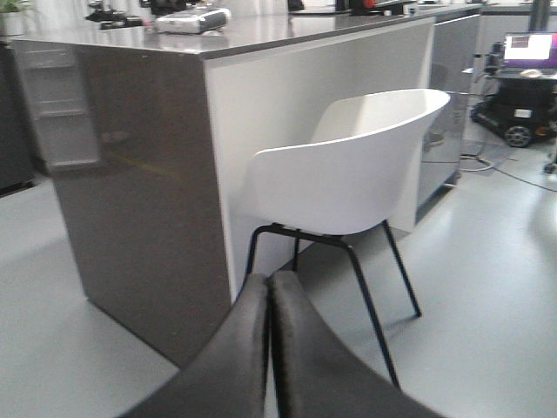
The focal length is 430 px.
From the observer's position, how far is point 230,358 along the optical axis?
0.249 ft

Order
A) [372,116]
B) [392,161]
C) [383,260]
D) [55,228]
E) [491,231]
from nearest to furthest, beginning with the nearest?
[392,161] → [372,116] → [383,260] → [491,231] → [55,228]

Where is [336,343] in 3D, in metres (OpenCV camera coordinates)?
(0.013, 0.029, 0.081)

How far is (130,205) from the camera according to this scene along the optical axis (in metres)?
1.143

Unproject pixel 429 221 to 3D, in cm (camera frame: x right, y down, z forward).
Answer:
(76.4, 14.4, 205.1)

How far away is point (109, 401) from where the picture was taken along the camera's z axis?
3.958ft

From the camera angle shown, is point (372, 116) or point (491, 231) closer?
point (372, 116)

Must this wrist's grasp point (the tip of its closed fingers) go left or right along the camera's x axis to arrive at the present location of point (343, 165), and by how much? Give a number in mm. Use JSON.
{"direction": "right", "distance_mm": 164}

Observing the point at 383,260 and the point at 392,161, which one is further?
the point at 383,260

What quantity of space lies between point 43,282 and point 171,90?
1.247m

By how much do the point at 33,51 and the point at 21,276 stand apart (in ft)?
3.364

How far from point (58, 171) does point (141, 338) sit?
1.955 ft

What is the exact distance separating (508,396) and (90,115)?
132.9 centimetres

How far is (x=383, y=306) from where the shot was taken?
4.989ft

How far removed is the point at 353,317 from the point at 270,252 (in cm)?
39.2

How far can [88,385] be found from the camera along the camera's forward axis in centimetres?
126.1

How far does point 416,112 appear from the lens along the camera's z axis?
1.222m

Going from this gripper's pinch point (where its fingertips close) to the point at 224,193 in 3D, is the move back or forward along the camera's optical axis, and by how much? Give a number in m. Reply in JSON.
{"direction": "forward", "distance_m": 0.792}

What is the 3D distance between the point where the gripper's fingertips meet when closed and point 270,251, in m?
1.558

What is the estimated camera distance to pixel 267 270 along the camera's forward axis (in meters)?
1.698

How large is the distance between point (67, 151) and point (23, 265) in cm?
86.1

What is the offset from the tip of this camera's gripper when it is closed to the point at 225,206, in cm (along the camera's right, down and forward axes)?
(-9.3, 0.4, 81.3)

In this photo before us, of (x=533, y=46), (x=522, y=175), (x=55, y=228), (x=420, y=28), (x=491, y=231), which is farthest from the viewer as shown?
(x=533, y=46)

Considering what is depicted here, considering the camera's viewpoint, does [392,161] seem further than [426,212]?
No

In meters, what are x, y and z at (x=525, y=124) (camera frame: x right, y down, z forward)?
(1.738, -0.457, 2.936)

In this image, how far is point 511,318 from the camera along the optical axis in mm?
1440

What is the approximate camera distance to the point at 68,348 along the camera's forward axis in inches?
54.88
